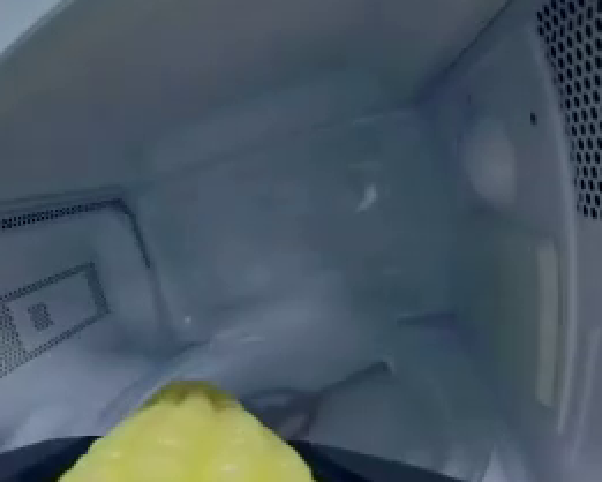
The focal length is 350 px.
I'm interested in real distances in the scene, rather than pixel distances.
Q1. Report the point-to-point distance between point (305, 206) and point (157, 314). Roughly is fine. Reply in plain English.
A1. About 189 millimetres apart.

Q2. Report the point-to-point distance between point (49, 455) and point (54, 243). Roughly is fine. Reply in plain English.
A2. About 227 millimetres apart.

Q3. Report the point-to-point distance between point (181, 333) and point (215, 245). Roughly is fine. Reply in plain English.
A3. About 104 millimetres apart.

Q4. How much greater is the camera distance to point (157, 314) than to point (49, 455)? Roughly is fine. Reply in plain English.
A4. 273 millimetres behind.

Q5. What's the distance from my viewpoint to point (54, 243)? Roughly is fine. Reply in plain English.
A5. 239 millimetres from the camera.

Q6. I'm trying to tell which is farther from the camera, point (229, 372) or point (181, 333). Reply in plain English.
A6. Point (181, 333), by depth.

